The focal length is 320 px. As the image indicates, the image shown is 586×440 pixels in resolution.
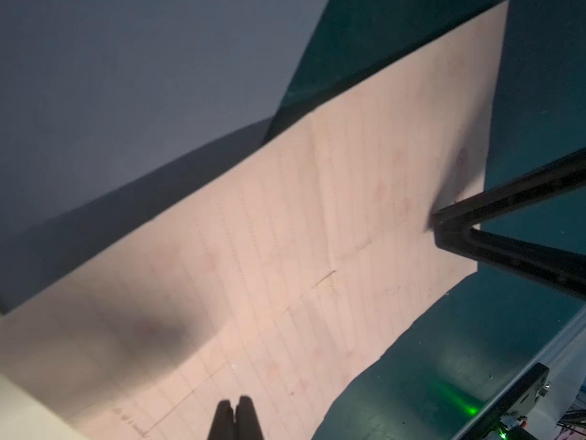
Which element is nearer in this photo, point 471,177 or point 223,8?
point 223,8

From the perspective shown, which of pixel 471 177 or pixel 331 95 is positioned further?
pixel 471 177

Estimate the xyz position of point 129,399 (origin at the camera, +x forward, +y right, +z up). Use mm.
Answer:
(100, -56, -57)

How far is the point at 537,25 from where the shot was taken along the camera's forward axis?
16.9 cm

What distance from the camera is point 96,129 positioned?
0.230 ft

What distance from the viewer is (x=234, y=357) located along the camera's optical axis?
12.3 cm

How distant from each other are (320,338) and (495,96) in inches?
5.22

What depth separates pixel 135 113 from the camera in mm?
75

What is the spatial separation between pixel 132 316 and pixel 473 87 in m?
0.162

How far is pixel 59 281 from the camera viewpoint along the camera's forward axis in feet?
0.246

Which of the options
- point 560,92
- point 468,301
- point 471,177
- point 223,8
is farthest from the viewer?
point 468,301

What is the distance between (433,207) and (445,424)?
23.3 cm

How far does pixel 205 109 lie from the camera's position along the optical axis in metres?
0.085

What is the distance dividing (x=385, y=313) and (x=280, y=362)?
6.8 centimetres

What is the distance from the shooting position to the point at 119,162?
0.076m

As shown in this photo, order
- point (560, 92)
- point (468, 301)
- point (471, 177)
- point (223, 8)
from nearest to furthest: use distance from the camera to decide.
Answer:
point (223, 8)
point (471, 177)
point (560, 92)
point (468, 301)

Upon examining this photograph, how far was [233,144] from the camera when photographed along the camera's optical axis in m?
0.093

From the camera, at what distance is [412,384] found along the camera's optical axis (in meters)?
0.238

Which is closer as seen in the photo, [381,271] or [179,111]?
[179,111]

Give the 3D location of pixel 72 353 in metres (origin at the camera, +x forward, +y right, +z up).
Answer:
(0.083, -0.064, -0.037)

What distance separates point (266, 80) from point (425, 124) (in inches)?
3.05

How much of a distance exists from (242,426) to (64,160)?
75 mm

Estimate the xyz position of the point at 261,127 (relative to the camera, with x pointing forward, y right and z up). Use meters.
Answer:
(0.097, -0.010, 0.026)
